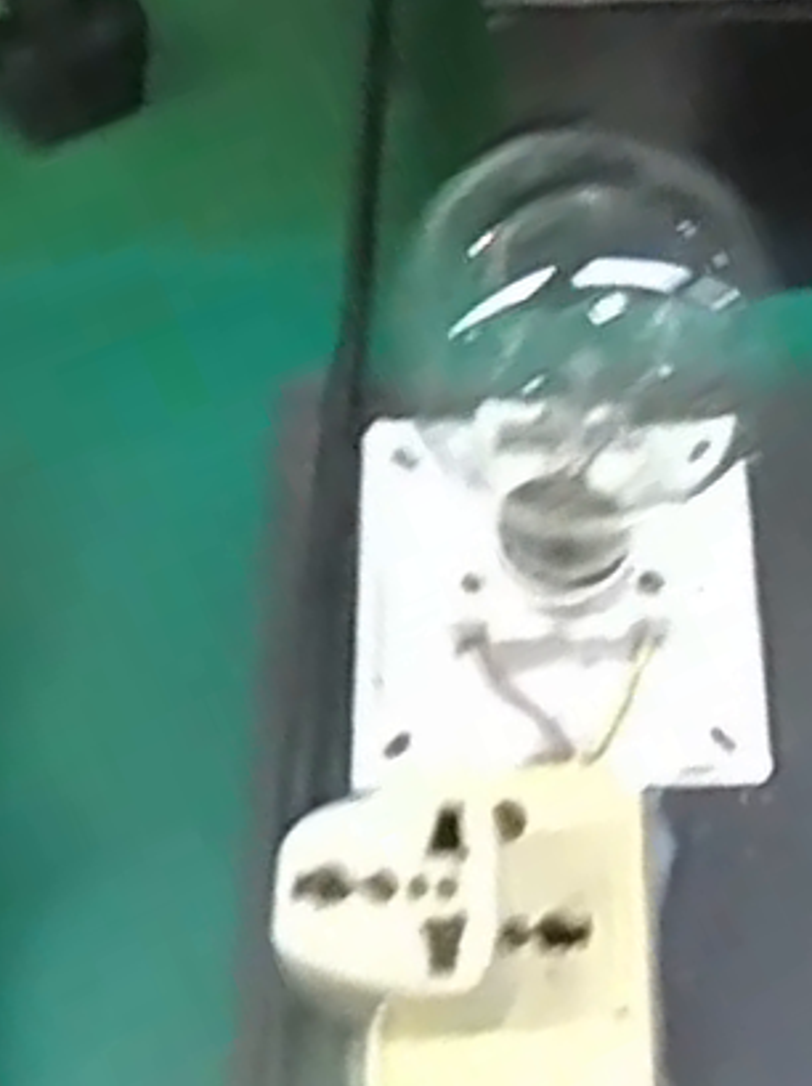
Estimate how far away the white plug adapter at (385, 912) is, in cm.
30.1
